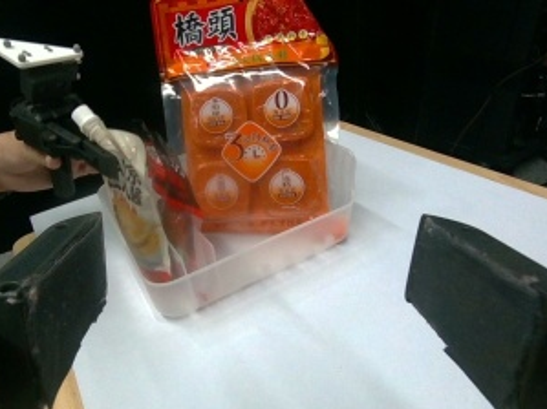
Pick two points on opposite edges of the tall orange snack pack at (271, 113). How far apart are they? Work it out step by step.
True size ≈ 18.0 cm
Edge pixels: (166, 118), (338, 111)
Apparent size = √((338 - 166)² + (118 - 111)²) = 172 px
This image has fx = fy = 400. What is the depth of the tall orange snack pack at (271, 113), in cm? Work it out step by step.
Distance = focal length × true size / apparent size = 400 × 18.0 / 172 = 41.9 cm
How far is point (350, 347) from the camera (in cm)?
30.9
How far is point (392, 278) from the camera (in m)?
0.364
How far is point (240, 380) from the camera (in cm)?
30.0
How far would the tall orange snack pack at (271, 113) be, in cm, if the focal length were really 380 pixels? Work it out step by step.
Distance = focal length × true size / apparent size = 380 × 18.0 / 172 = 39.8 cm
